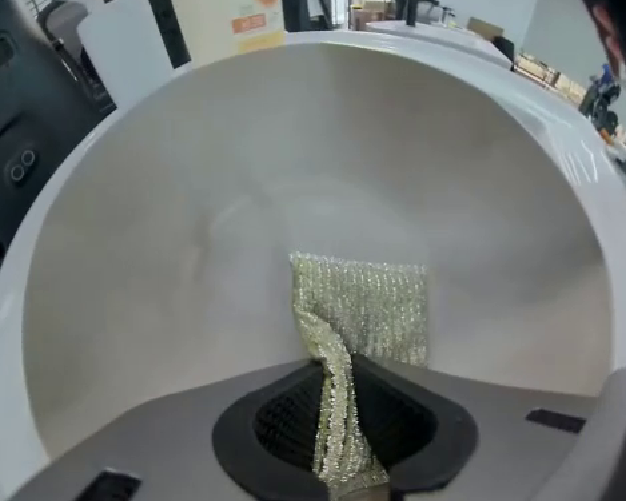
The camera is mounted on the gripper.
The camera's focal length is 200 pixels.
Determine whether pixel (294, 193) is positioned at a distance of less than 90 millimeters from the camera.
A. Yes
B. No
B. No
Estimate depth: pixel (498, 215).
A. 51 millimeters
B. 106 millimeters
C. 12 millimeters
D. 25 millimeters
B. 106 millimeters
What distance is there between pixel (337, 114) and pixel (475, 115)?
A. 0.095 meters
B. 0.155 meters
A. 0.095 meters
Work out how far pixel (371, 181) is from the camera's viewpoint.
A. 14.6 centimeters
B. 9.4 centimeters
A. 14.6 centimeters
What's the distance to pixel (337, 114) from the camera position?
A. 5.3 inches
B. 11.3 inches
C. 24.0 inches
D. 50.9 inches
A. 5.3 inches
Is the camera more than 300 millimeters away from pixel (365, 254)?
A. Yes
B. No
B. No
